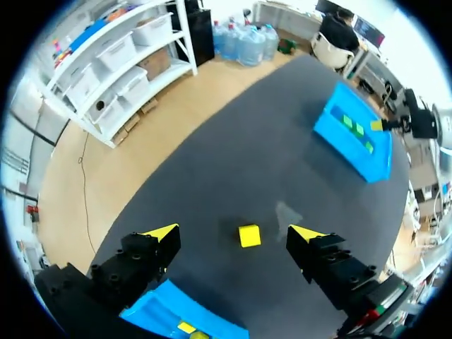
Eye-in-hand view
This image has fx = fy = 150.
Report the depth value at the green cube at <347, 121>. about 27.8 cm
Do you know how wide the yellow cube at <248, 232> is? about 3.1 cm
